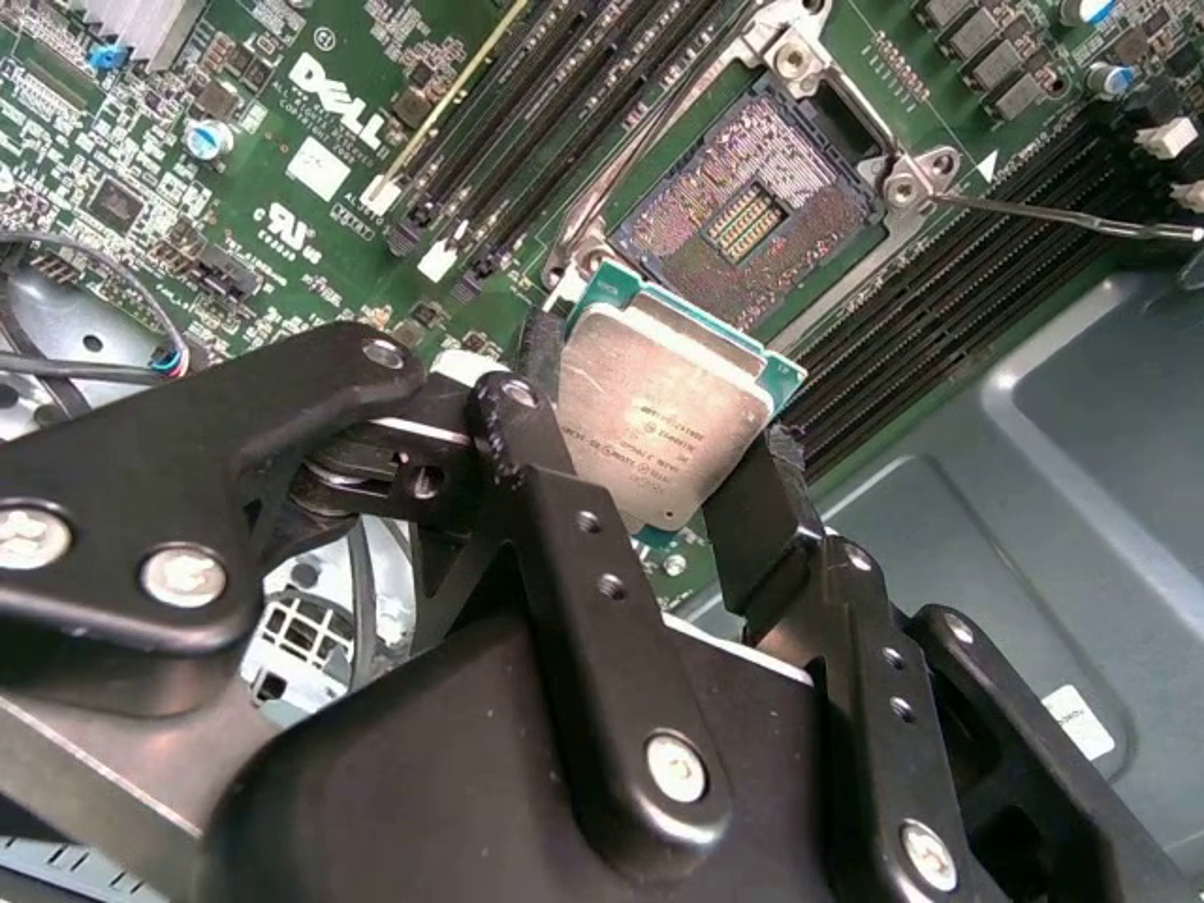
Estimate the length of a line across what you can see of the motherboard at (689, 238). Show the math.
True size ≈ 29.3 cm
Endpoints: (74, 238), (1107, 238)
Size in the image = 1107 - 74 = 1033 px
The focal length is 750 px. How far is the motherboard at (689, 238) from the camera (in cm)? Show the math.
Distance from the camera = focal length × true size / size in the image = 750 × 29.3 / 1033 = 21.3 cm
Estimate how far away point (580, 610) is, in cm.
7.6
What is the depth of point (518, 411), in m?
0.113
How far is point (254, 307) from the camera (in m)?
0.218
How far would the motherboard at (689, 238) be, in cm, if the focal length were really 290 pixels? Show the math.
Distance from the camera = focal length × true size / size in the image = 290 × 29.3 / 1033 = 8.2 cm
